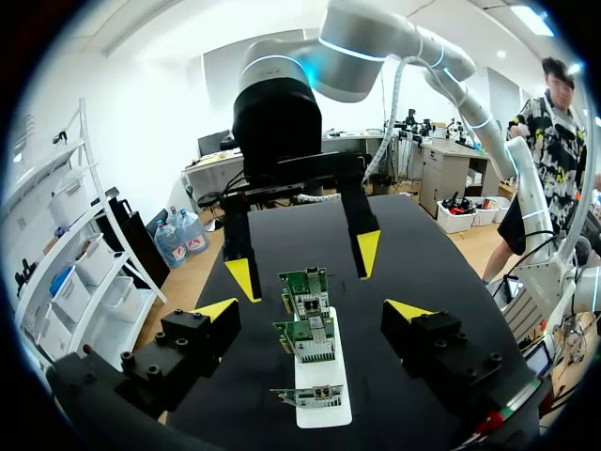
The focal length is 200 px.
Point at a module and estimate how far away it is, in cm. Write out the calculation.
Pixel: (301, 291)
Edge pixels: (281, 296), (327, 291)
Size in the image = sqrt((327 - 281)**2 + (296 - 291)**2) = 46 px
Physical size ~ 6.9 cm
Distance from the camera = focal length * physical size / size in the image = 200 * 6.9 / 46 = 30.0 cm
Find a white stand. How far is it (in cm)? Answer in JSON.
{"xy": [324, 373], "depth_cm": 25.3}
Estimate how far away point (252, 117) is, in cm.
11.5
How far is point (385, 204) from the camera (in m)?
0.684
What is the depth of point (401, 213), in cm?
61.6
